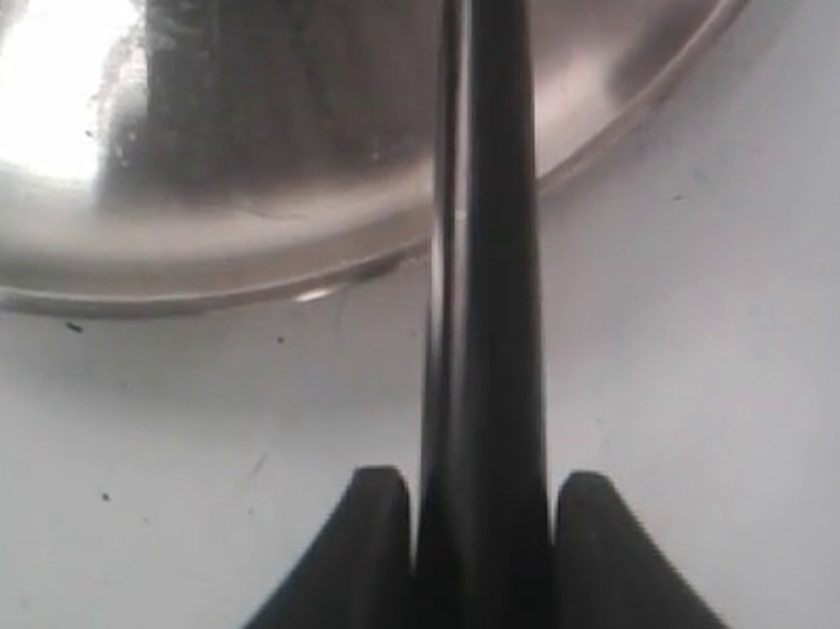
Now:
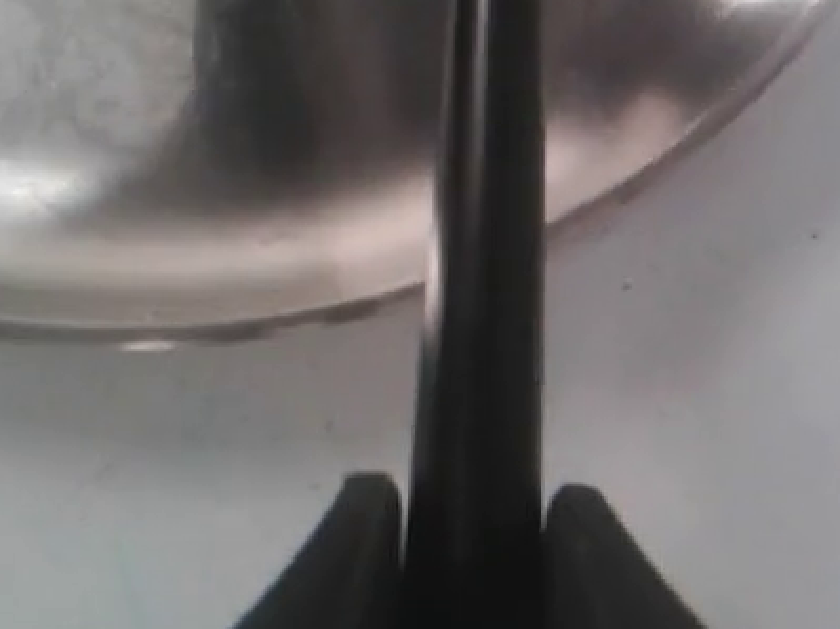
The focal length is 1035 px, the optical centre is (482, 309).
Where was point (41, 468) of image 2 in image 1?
[197, 485]
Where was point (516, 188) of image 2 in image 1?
[505, 98]
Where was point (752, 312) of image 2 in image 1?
[798, 221]
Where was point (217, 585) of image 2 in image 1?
hidden
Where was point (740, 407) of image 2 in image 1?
[811, 311]
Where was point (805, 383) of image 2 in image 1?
out of view
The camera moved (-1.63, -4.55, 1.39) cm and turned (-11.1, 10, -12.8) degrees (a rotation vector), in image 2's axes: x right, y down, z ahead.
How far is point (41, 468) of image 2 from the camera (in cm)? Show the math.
In image 1: (197, 485)
Lens distortion: small
Corrected for the turn = (197, 485) rotated by (11.1, -10, 12.8) degrees = (-17, 197)
Shift in y = 197 - 468 = -271 px
Pixels from centre = 197 - 309 = -112 px
Depth = (focal length · move down - pixels from centre · move ahead) / shift = (1035 · (-4.55) - (-112) · 1.39) / (-271) = (-4709.25 - (-155.68)) / (-271) = -4553.57 / (-271) = 16.8 cm
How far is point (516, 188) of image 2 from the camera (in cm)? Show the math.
In image 1: (505, 98)
Lens distortion: small
Corrected for the turn = (505, 98) rotated by (11.1, -10, 12.8) degrees = (393, -133)
Shift in y = -133 - 188 = -321 px
Pixels from centre = -133 - 309 = -442 px
Depth = (focal length · move down - pixels from centre · move ahead) / shift = (1035 · (-4.55) - (-442) · 1.39) / (-321) = (-4709.25 - (-614.38)) / (-321) = -4094.87 / (-321) = 12.8 cm
